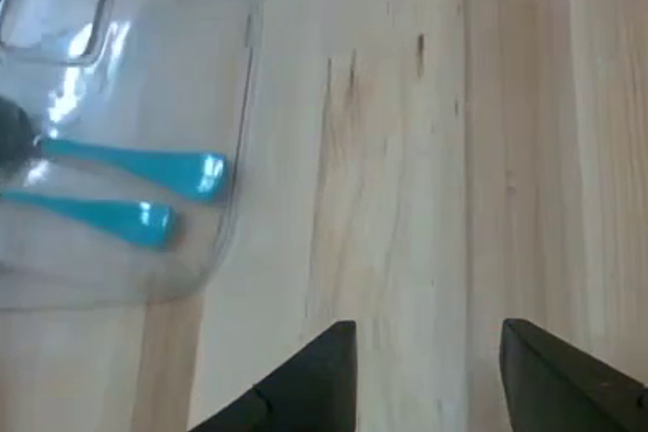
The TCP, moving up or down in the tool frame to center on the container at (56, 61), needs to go 54 millimeters up.
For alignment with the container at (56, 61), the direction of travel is left.
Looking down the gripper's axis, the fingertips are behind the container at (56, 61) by 206 millimeters.
